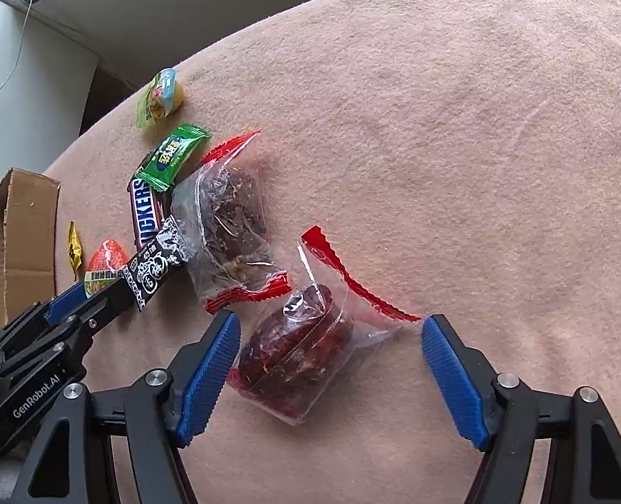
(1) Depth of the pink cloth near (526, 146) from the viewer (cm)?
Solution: ~10.3 centimeters
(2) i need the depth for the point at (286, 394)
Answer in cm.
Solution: ~11.4 centimeters
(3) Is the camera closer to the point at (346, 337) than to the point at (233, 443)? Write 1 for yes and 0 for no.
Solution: 1
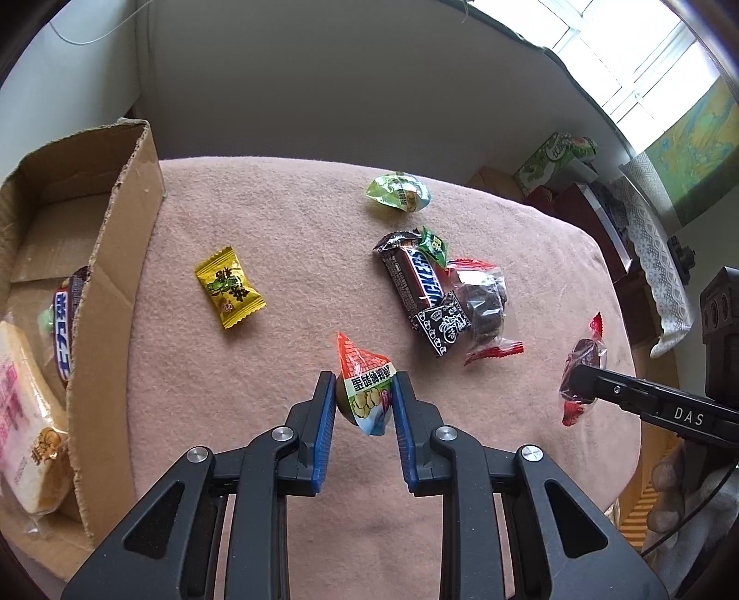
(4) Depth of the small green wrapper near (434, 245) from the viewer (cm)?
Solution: ~19.9 centimeters
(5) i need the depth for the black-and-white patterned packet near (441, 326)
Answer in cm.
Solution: ~16.6 centimeters
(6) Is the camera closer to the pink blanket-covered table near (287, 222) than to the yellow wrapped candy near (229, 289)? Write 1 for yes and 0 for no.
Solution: 0
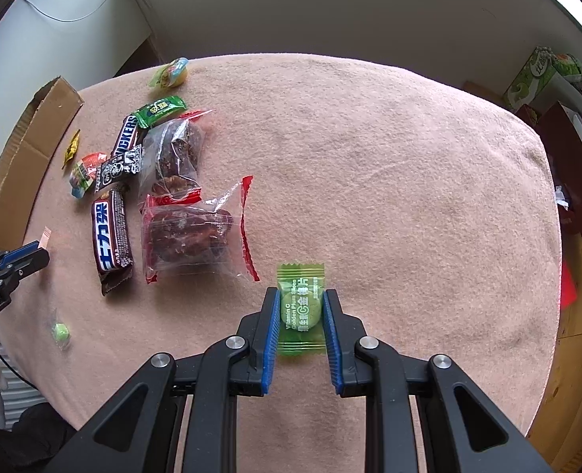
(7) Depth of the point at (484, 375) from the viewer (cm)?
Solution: ~10.4 centimeters
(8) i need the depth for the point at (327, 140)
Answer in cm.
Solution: ~15.4 centimeters
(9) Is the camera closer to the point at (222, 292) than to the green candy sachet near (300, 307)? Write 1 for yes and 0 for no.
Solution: 0
